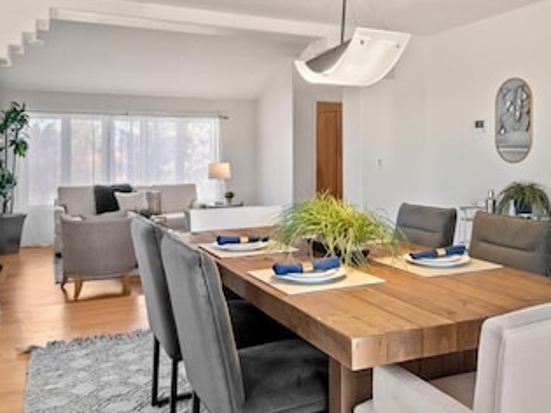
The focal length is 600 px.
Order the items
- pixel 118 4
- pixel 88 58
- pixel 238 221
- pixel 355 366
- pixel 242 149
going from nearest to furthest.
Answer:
1. pixel 355 366
2. pixel 238 221
3. pixel 118 4
4. pixel 88 58
5. pixel 242 149

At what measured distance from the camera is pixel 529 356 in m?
1.15

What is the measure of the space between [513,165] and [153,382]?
11.1 ft

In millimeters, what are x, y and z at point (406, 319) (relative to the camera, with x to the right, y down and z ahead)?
(355, 300, 1605)

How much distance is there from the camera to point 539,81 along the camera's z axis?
4501mm

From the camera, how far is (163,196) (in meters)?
8.23

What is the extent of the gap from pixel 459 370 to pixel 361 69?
1319mm

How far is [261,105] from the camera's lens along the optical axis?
9233 mm

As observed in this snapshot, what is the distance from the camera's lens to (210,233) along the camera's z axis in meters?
3.40

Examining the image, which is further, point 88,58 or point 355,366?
point 88,58

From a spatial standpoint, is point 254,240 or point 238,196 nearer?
point 254,240

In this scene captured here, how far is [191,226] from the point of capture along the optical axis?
3.60 m

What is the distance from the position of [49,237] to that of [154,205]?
1912mm

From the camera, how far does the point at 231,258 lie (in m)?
2.60

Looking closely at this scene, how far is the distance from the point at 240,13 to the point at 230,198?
397cm

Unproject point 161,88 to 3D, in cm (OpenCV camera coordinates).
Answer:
(-161, -171, 862)

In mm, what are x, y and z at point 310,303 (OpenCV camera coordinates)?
(109, 283, 1796)

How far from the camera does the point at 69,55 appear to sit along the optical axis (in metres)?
7.43

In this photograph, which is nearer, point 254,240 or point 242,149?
point 254,240

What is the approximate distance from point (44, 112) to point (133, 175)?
146 cm

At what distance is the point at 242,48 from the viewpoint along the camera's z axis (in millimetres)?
7772

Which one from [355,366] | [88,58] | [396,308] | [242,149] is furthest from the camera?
[242,149]

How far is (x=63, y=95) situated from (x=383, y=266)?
720 cm
